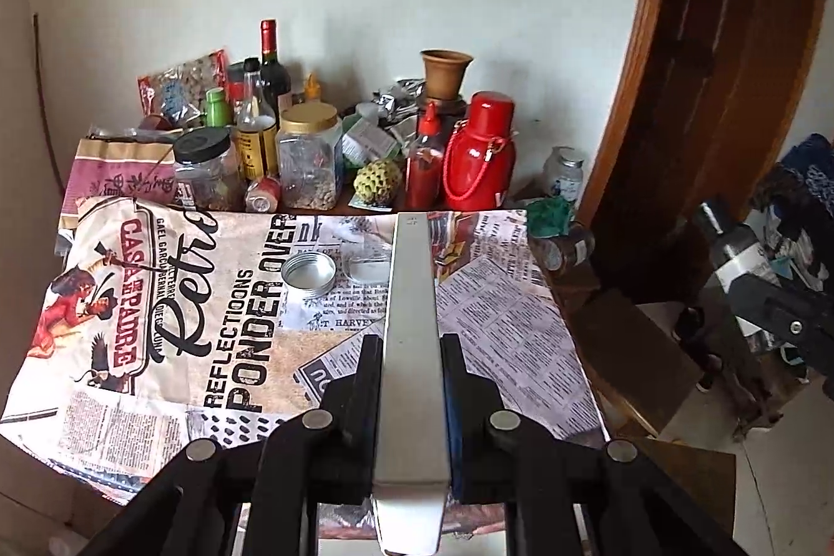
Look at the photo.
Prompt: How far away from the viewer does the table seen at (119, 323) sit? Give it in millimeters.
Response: 398 mm

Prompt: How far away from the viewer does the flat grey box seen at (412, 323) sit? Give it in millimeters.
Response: 120 mm

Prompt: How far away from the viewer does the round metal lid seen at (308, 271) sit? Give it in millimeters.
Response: 502 mm

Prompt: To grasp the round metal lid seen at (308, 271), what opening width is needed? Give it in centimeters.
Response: 7.4 cm

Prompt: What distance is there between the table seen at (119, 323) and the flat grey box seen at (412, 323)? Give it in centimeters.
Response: 48.8 cm

